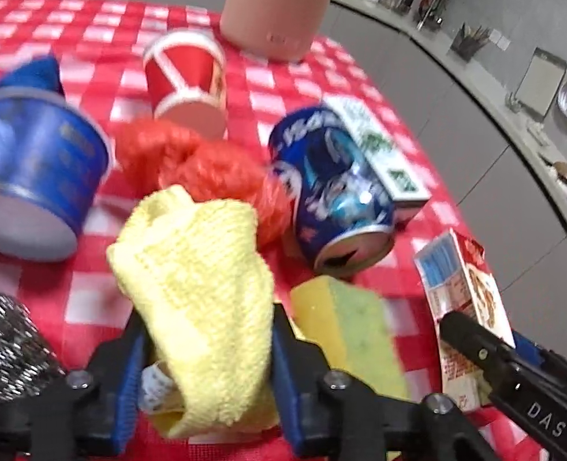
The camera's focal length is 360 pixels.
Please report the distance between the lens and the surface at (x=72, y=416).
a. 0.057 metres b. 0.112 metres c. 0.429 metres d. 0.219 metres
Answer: a. 0.057 metres
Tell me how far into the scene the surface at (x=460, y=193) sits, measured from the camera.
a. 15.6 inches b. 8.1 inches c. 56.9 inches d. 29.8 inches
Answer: c. 56.9 inches
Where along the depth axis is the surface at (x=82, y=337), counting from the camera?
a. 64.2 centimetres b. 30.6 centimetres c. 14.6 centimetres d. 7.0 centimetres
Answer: c. 14.6 centimetres
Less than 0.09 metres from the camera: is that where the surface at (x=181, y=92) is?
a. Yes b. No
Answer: b. No
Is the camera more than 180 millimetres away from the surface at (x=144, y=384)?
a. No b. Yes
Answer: a. No
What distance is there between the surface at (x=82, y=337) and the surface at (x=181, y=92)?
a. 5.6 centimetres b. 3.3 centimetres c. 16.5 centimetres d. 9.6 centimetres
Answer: c. 16.5 centimetres
